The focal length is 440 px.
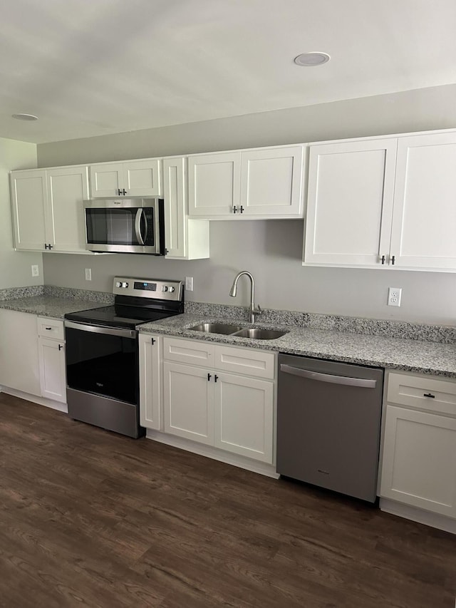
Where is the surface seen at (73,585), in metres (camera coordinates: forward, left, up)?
(1.97, 0.69, -1.26)

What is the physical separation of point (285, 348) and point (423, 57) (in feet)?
5.41

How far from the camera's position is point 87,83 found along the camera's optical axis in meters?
2.58

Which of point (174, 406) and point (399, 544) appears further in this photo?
point (174, 406)

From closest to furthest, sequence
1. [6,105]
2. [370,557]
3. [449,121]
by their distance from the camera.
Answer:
[370,557], [449,121], [6,105]

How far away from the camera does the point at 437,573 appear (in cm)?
205

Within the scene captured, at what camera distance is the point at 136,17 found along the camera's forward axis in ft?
5.81

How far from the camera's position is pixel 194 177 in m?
3.13

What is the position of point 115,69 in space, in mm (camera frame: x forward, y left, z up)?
(2342, 597, 1247)

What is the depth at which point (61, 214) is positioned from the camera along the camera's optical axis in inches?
154

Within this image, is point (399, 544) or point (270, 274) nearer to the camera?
point (399, 544)

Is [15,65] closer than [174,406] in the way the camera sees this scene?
Yes

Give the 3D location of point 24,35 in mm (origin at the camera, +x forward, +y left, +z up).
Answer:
(1958, 905, 1192)

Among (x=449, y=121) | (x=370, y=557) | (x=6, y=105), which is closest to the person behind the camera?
(x=370, y=557)

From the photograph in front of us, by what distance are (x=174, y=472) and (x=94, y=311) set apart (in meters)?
1.53

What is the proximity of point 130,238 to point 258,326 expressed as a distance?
1.23 m

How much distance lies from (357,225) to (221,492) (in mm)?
1808

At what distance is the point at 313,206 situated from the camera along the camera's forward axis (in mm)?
2711

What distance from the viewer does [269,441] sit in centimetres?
277

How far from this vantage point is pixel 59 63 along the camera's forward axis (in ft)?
7.41

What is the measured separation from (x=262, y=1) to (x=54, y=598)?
256 cm

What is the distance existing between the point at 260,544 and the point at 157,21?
2.46m

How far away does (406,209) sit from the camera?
2.47 m
